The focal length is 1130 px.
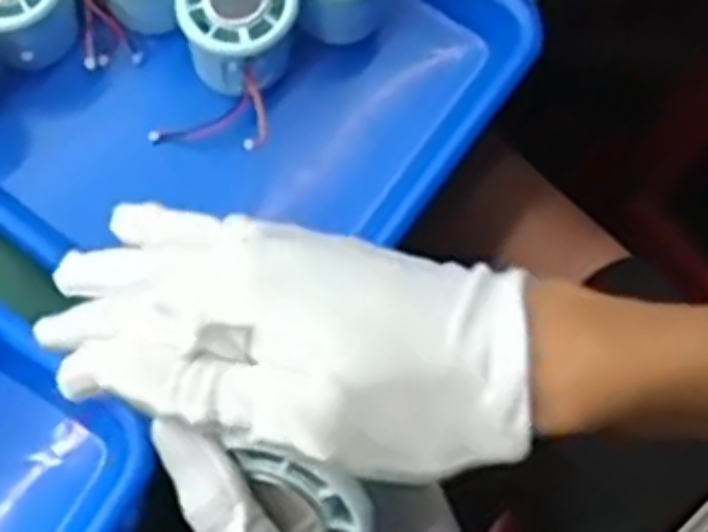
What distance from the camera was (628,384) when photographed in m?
0.319

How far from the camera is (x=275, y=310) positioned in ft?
1.043

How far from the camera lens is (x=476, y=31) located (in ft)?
1.907

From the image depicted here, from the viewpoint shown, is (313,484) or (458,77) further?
(458,77)

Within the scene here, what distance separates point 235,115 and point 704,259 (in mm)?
763

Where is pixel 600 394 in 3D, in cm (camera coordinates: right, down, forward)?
(6.6, 3.4, 31.6)

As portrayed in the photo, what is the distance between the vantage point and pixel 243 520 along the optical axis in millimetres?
323

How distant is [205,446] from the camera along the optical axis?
1.062ft

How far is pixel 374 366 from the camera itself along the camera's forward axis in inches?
12.10

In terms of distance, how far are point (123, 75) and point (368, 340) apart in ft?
1.058

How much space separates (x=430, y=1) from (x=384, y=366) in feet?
1.067

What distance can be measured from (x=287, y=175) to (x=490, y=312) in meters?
0.270

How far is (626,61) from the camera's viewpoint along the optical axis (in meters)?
1.122

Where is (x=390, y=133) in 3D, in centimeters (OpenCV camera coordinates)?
(1.8, -6.8, 58.0)

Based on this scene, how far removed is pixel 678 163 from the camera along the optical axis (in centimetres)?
115.5

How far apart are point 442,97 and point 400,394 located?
29.6cm

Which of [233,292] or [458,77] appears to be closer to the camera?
[233,292]

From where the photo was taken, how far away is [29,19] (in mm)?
523

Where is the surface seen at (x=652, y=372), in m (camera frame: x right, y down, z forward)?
(0.079, 0.028, 0.317)

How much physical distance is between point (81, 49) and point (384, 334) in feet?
1.074
